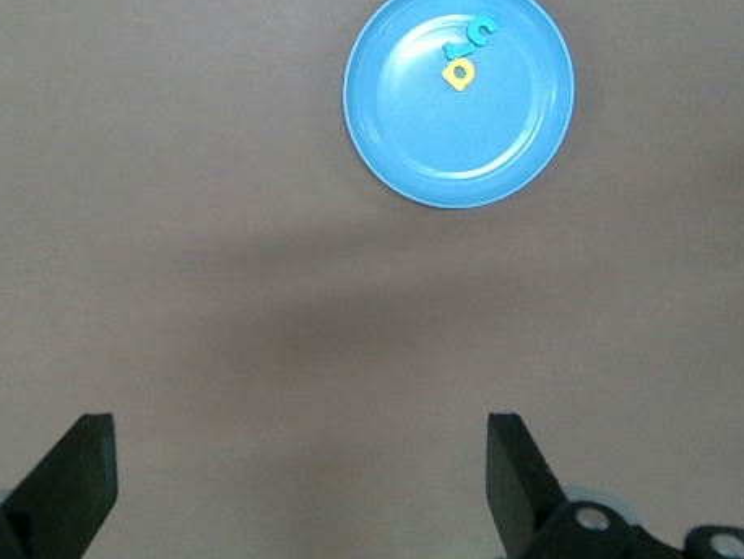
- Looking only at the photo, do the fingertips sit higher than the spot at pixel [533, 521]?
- Yes.
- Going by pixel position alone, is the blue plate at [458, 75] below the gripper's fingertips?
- No.
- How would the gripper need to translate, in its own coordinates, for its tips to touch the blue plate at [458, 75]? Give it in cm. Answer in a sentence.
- For the tool tip to get to the blue plate at [458, 75], move it 11.0 cm right, 12.7 cm up and 39.4 cm forward.
